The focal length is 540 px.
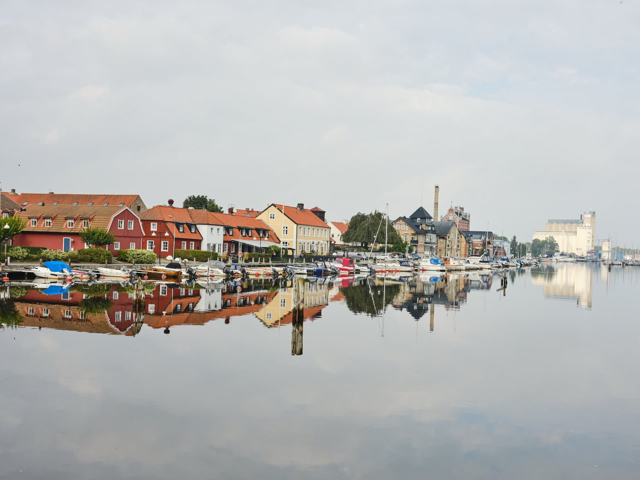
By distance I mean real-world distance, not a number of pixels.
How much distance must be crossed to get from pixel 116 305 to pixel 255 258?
4524 cm

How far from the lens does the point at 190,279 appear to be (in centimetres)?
5781

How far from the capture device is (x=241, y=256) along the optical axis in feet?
255

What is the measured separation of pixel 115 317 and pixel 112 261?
109 ft

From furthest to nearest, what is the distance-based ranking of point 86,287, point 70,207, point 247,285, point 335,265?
point 335,265 → point 70,207 → point 247,285 → point 86,287

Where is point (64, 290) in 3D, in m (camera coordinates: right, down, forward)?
(-19.43, 3.87, 41.34)

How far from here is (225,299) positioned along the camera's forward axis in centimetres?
4075

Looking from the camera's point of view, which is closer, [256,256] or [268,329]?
[268,329]

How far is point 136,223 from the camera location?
67.9 meters

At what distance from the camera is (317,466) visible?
11.8 metres

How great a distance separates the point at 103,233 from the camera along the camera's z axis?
59906mm

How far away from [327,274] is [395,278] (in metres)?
9.77

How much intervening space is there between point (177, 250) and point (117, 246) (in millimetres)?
8676

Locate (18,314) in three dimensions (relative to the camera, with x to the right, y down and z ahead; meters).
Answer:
(-16.11, 3.96, 29.05)

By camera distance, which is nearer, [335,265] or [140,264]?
[140,264]

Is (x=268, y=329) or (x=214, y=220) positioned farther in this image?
(x=214, y=220)

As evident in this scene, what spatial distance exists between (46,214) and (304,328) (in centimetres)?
4746

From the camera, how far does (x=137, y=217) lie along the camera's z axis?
69.0m

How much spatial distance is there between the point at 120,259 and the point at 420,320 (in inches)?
1608

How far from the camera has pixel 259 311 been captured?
35031mm

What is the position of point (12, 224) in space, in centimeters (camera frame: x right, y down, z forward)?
(-3064, -151, 5412)

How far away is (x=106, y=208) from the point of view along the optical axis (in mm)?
65625

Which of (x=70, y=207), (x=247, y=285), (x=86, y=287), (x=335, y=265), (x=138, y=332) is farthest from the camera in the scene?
(x=335, y=265)
